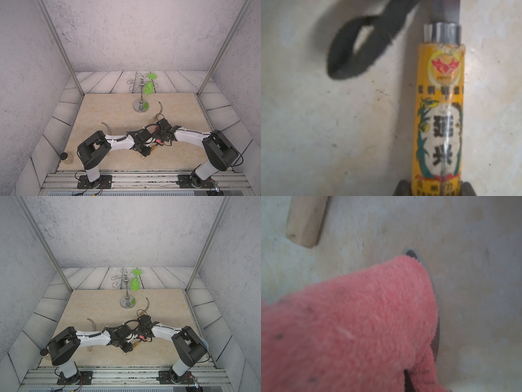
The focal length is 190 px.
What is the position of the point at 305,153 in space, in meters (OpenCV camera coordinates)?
(-0.034, 0.021, 0.089)

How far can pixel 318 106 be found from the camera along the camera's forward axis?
0.09 metres

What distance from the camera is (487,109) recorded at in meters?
0.10

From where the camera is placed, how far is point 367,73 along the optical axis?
0.09 meters

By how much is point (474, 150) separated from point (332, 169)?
7.3cm

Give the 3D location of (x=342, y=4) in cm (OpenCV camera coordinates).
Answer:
(-1.9, -3.5, 7.8)

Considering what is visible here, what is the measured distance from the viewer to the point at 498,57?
3.71 inches

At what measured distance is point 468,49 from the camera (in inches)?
3.57

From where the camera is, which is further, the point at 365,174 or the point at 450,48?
the point at 365,174

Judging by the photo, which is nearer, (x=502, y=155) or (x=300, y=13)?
(x=300, y=13)

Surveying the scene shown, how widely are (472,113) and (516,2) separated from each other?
6.3cm

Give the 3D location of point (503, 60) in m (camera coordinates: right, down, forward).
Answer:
(0.063, -0.019, 0.095)

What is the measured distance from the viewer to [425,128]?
76 mm

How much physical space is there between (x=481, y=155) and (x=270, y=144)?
0.10 m

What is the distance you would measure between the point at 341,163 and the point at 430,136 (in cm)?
4.2

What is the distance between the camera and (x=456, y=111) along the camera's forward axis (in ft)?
0.24

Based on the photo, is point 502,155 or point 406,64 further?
point 502,155

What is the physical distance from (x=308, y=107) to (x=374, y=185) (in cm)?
4.5

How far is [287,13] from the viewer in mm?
77

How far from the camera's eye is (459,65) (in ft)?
0.24
